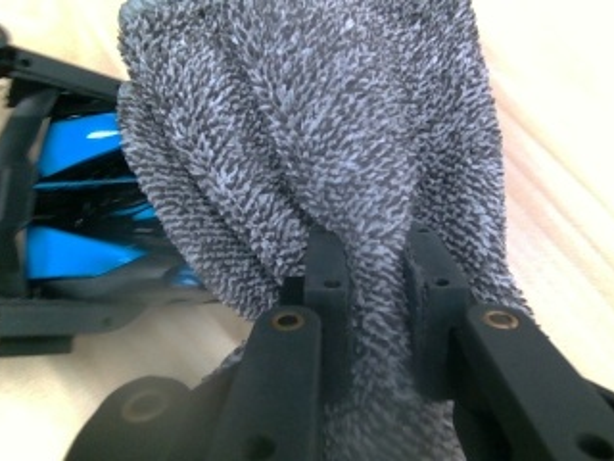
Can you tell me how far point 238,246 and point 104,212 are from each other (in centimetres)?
5.6

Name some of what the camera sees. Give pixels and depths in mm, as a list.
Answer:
- fuzzy grey cloth (309, 135): 89 mm

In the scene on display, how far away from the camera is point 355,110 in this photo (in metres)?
0.090

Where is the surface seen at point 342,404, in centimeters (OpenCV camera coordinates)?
(0.7, 3.4, 8.1)

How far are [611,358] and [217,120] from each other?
0.483 feet

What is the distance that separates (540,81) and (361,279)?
135mm

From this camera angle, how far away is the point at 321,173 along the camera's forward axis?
0.089 meters

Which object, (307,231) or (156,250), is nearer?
(307,231)

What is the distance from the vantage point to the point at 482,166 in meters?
0.098

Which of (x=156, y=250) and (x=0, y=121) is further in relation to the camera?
(x=0, y=121)

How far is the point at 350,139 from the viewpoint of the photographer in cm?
8.9

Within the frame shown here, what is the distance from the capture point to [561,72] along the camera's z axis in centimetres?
16.4

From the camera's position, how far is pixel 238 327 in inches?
5.66

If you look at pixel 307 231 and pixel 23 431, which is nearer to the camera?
pixel 307 231

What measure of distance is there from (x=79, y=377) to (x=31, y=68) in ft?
0.324

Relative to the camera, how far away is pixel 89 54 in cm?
17.5

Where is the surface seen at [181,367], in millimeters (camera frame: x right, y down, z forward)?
(-42, 46, 141)

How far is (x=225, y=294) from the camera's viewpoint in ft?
0.309
